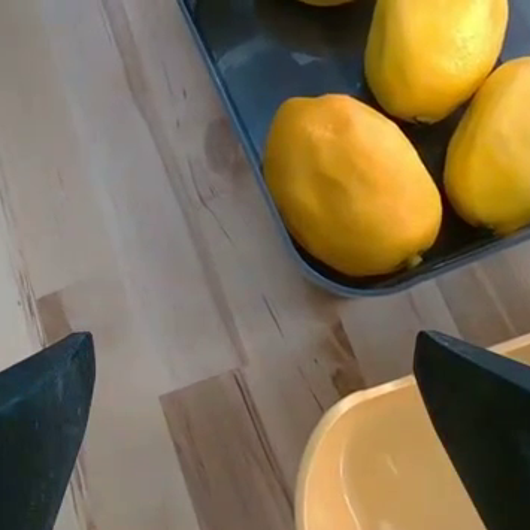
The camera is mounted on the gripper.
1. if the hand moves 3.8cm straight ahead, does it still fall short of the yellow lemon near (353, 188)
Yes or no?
yes
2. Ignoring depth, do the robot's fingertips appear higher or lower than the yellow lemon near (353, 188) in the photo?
The robot's fingertips are lower in the photo.
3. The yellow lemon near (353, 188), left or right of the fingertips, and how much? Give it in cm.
3.5cm to the right or so.
